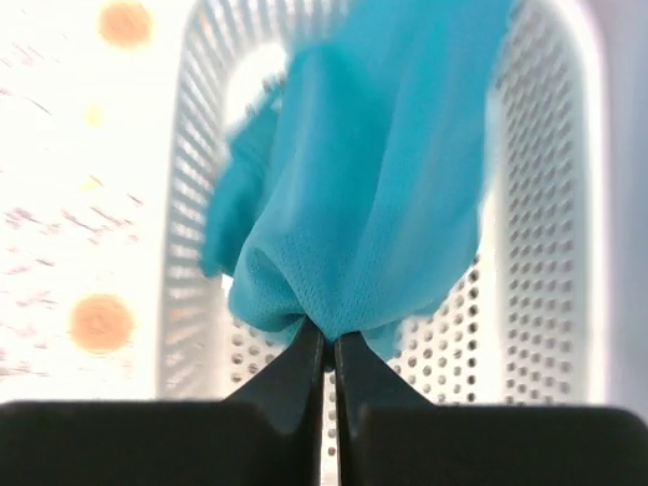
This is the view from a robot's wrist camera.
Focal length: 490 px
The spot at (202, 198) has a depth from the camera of 29.0 centimetres.
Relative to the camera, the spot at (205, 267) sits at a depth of 30.2 centimetres.
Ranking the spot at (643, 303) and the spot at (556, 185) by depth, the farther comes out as the spot at (556, 185).
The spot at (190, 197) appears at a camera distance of 27.1 centimetres.
